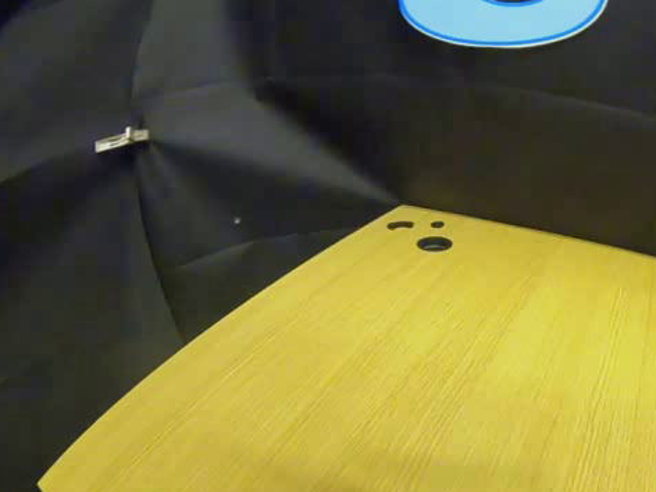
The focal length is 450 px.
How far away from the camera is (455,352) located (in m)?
0.425

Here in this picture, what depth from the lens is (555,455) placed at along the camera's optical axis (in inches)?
10.84

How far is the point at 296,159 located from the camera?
2.646 feet

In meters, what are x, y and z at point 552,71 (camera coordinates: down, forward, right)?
(-0.276, 0.499, 0.257)

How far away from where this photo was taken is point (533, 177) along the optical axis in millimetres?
595

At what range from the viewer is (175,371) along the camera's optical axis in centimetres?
46.4

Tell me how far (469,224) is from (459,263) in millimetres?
158

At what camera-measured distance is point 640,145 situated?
46.7 cm

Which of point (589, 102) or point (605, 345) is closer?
point (605, 345)

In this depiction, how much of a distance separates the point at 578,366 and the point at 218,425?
1.176 feet

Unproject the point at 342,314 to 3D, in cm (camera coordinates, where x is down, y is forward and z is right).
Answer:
(9.0, 52.2, 1.7)

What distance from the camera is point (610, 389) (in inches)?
12.93

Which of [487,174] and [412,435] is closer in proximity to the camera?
[412,435]

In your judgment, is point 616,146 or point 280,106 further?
point 280,106

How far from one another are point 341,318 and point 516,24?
1.557 feet

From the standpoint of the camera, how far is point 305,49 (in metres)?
0.711

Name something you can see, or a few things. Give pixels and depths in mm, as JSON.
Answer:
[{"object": "wooden desk", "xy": [488, 405], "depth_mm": 344}, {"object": "black cloth wall", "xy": [542, 141], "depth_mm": 556}]

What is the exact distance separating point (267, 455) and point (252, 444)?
21mm
